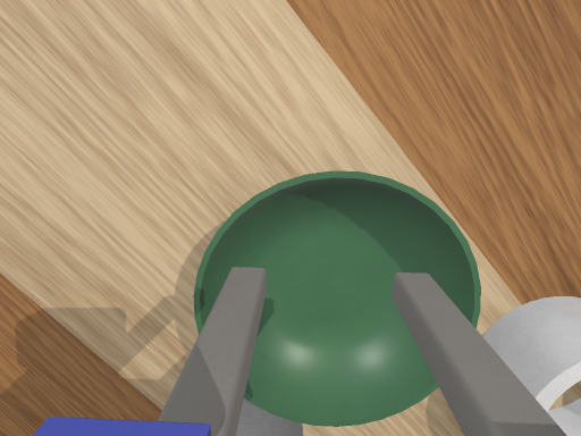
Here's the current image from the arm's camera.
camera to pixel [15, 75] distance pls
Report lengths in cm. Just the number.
17.3
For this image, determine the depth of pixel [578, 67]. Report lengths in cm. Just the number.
16.6
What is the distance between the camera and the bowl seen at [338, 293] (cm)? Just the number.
19.7
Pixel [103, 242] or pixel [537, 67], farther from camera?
pixel [103, 242]
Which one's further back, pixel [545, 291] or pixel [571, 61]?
pixel [545, 291]
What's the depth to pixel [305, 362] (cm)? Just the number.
19.9
